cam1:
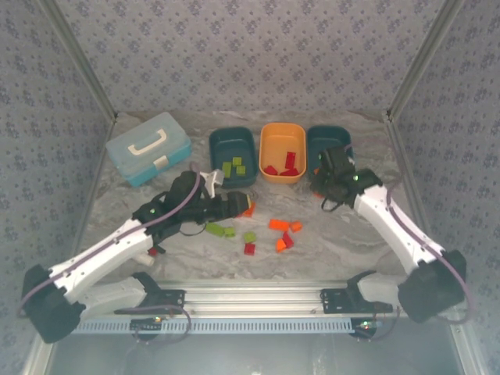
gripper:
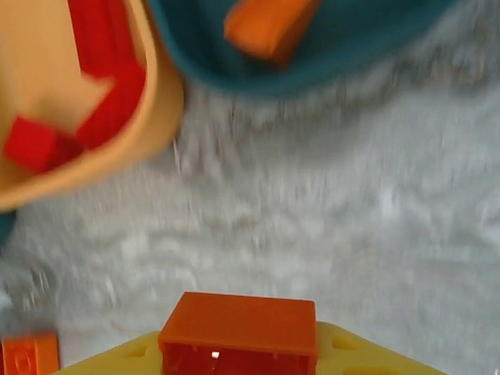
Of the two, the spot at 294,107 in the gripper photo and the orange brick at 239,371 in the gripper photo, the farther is the spot at 294,107 in the gripper photo.
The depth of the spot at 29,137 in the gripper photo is 25.7 cm.
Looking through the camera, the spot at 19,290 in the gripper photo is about 29.4 cm away.
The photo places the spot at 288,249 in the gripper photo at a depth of 24.3 cm.
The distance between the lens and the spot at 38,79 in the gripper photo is 29.4 cm.
